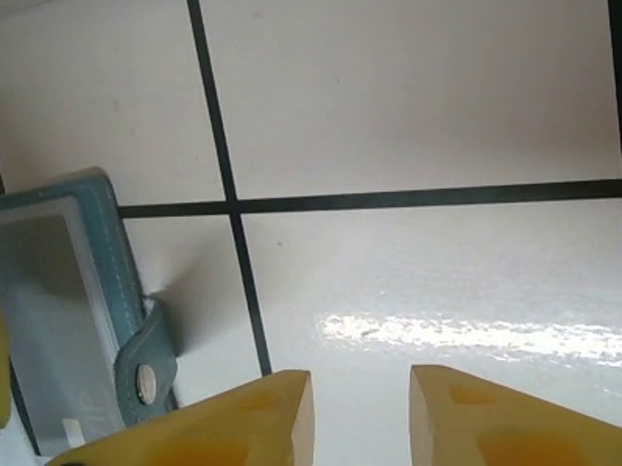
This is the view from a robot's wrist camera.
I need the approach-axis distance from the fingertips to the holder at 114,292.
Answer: About 8.3 cm.
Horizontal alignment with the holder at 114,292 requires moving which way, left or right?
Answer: That's left.
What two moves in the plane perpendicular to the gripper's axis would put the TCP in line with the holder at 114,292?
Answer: Shift 7.3 cm to the left and 4.4 cm down.
